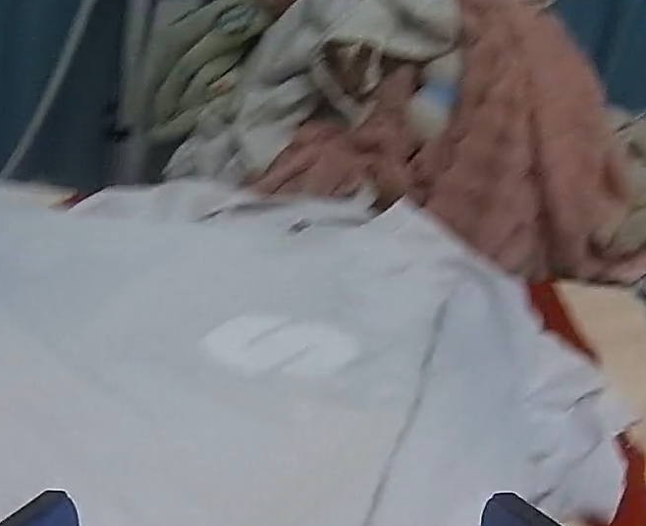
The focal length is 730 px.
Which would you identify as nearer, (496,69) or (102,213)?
(102,213)

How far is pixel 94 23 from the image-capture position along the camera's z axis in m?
1.467

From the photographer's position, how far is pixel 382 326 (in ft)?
1.849

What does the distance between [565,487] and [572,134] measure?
89.8cm

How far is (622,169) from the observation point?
1314 mm

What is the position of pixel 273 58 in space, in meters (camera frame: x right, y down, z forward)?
(-0.086, -0.370, 1.288)

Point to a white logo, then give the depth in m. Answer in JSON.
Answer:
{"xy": [282, 348], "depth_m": 0.513}

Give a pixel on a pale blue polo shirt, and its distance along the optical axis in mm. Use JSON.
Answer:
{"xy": [130, 390], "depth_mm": 442}

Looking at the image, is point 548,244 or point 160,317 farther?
point 548,244

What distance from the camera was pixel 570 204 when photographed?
1221 mm

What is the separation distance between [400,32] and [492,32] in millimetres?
158

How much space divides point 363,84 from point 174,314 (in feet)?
2.668

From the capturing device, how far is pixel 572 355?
24.51 inches

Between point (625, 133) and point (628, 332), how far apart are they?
99.1cm

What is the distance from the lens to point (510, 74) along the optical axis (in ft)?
3.815

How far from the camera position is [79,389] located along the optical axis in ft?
1.410

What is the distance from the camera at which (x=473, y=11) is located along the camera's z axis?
1.190 meters

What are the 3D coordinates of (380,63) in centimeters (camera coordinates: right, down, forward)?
(10.1, -34.5, 123.3)

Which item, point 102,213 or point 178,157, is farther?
point 178,157
